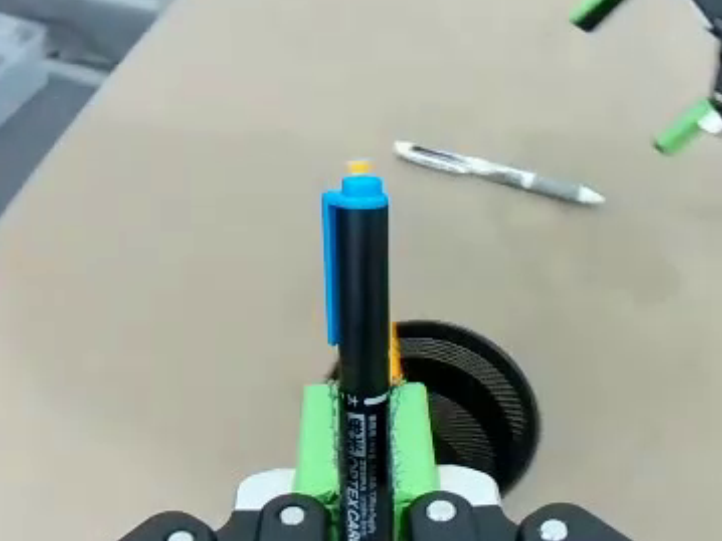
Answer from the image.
How far apart, point to point, are the point at (443, 515) and the point at (636, 473)?
A) 0.295 m
B) 0.091 m
C) 0.164 m
D) 0.530 m
Answer: A
How far apart, point to point, are the point at (566, 155) and the point at (161, 481)?
A) 0.217 m
B) 0.340 m
C) 0.139 m
Answer: B
How far apart, point to point, are the point at (296, 254) and the point at (556, 51)?
A) 0.301 m
B) 0.472 m
C) 0.741 m
Answer: A
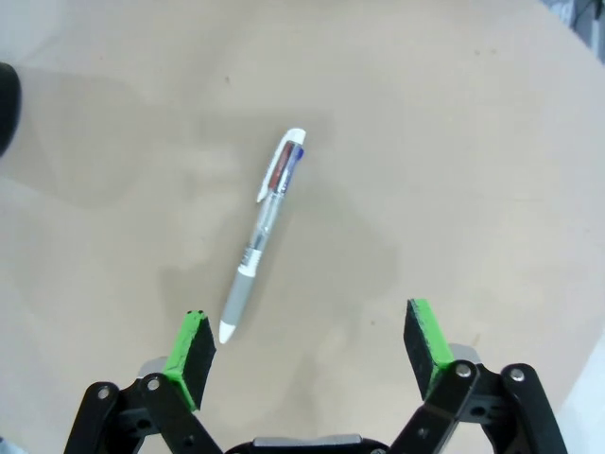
How far apart, point to point, are the table located at (454, 142) and the point at (230, 296)?
A) 0.117 m
B) 0.274 m
C) 0.179 m
Answer: C
How far apart, point to point, are the silver-grey pen located at (266, 230) and the point at (310, 403)?
A) 0.136 m
B) 0.249 m
Answer: A
How far apart, point to point, are the point at (143, 350) and the point at (133, 337)?
A) 0.011 m
B) 0.025 m
C) 0.122 m
D) 0.055 m
Answer: A
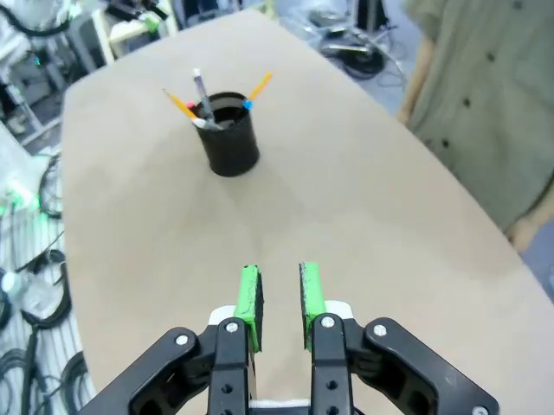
How far apart, point to point, are the pen holder located at (229, 135) and the point at (419, 150)?
A) 0.292 m
B) 0.481 m
Answer: A
How far apart, point to point, are the point at (21, 156) and the point at (263, 111)?
A) 0.460 m
B) 0.324 m
C) 0.652 m
Answer: C
How far apart, point to point, are the point at (329, 376) and the point at (362, 270)?
A) 0.614 m
B) 0.308 m
Answer: B
